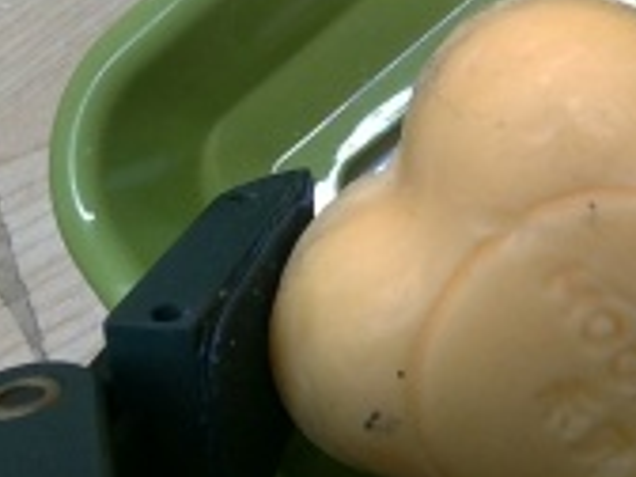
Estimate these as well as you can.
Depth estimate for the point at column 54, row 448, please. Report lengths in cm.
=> 7
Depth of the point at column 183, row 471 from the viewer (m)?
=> 0.08
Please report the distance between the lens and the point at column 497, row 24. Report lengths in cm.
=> 7
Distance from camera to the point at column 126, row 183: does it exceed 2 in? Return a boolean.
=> true
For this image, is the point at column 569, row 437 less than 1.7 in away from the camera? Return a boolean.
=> false
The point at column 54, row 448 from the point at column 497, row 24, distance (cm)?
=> 5
